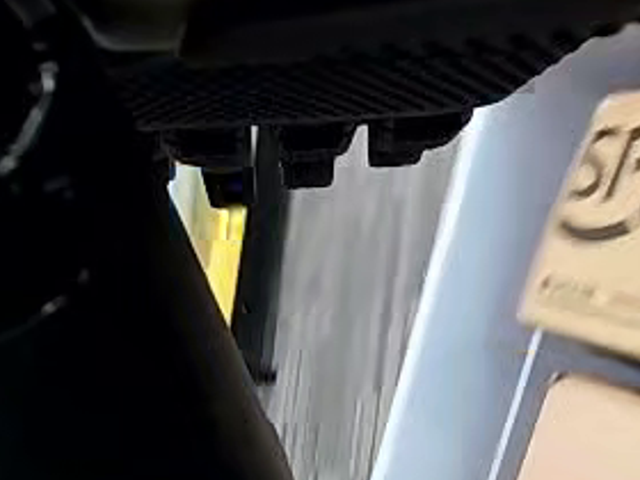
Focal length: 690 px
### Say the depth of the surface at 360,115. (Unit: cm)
9.5 centimetres

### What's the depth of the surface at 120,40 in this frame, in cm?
6.5 centimetres

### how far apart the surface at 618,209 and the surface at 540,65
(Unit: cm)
34.8 centimetres

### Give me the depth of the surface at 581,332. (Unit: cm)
39.4 centimetres

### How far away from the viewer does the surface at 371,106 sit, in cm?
9.1 centimetres

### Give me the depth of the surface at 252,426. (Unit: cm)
7.5 centimetres

